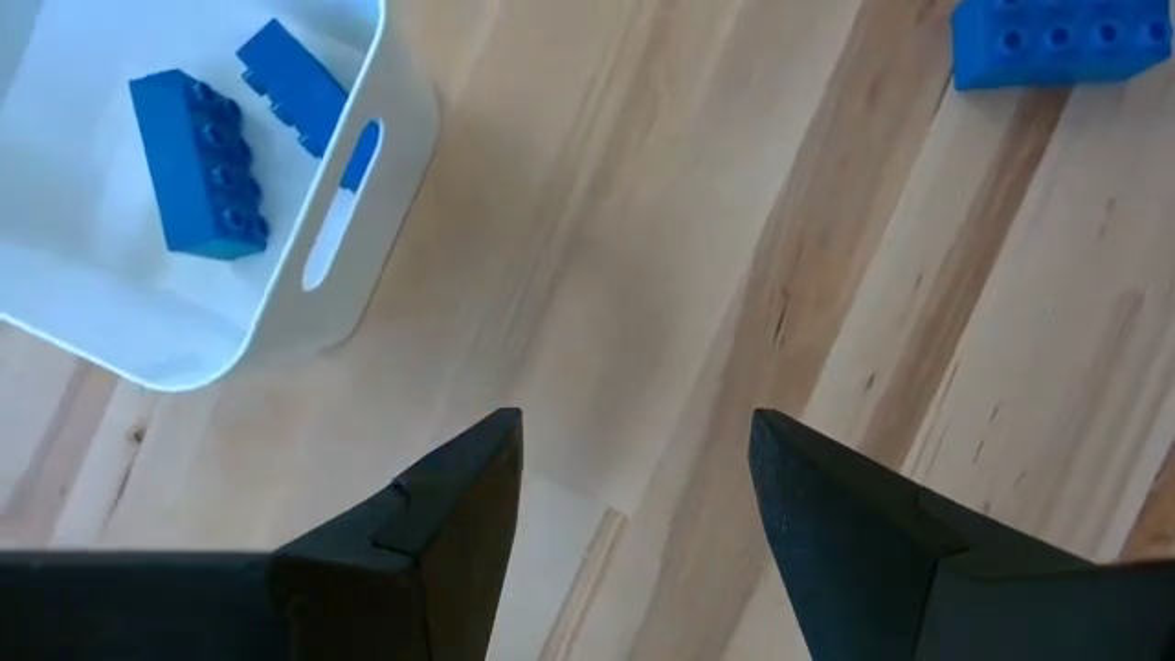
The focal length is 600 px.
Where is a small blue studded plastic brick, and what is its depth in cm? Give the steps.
Location: (190, 118)
Edges: (178, 70), (223, 259)
Span in the image = √((223 - 178)² + (259 - 70)²) = 194 px
True span ≈ 6.9 cm
Depth = focal length × true span / span in the image = 600 × 6.9 / 194 = 21.3 cm
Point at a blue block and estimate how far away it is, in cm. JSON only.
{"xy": [287, 76], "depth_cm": 21.2}
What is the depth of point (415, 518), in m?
0.07
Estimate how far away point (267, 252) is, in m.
0.24
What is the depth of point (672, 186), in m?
0.24
